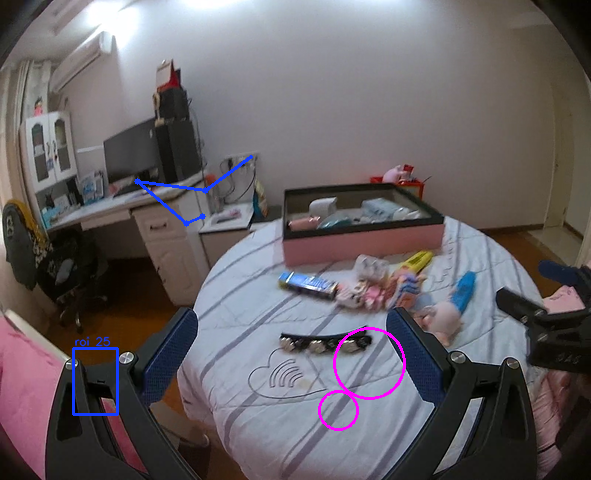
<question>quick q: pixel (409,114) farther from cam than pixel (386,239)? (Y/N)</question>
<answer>Y</answer>
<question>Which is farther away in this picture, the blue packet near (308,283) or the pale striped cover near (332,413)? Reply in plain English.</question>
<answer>Of the blue packet near (308,283) and the pale striped cover near (332,413), the one sitting further away is the blue packet.</answer>
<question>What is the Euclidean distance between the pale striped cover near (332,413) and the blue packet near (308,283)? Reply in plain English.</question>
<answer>The Euclidean distance from the pale striped cover near (332,413) to the blue packet near (308,283) measures 16.9 centimetres.</answer>
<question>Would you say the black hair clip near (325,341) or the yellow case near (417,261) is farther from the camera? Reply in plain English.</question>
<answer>Of the black hair clip near (325,341) and the yellow case near (417,261), the camera is farther from the yellow case.</answer>
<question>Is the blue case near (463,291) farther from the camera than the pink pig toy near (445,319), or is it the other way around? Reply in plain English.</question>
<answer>Of the blue case near (463,291) and the pink pig toy near (445,319), the camera is farther from the blue case.</answer>
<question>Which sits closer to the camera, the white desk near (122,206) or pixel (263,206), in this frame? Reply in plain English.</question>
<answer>Of the white desk near (122,206) and pixel (263,206), the camera is closer to the white desk near (122,206).</answer>
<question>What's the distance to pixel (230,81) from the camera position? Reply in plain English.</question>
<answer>The camera is separated from pixel (230,81) by 117.7 centimetres.</answer>
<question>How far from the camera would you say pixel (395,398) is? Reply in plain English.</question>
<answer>Pixel (395,398) sits 14.5 centimetres from the camera.</answer>
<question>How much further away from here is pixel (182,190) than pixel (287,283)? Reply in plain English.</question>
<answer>Compared with pixel (287,283), pixel (182,190) is farther from the lens by 76.5 centimetres.</answer>
